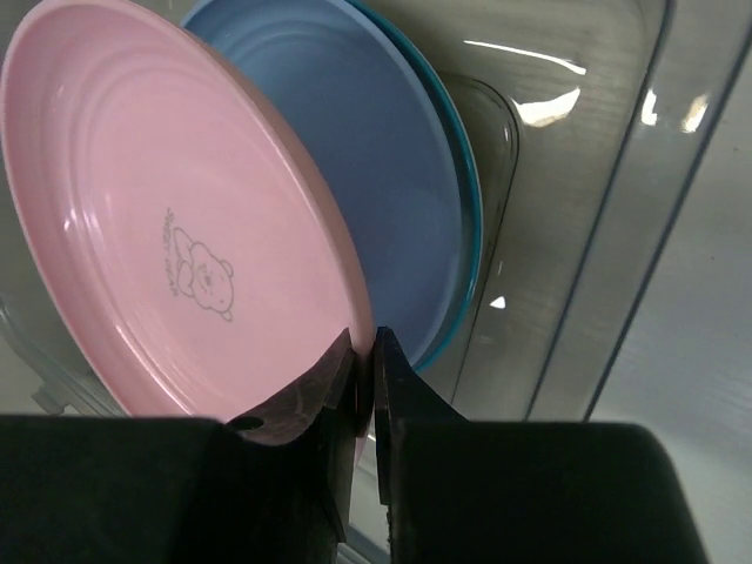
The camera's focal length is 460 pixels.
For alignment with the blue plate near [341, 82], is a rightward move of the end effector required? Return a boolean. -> False
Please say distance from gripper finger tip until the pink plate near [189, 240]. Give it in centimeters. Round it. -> 9 centimeters
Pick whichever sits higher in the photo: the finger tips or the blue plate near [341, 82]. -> The blue plate near [341, 82]
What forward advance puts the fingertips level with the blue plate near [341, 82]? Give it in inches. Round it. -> 4 inches
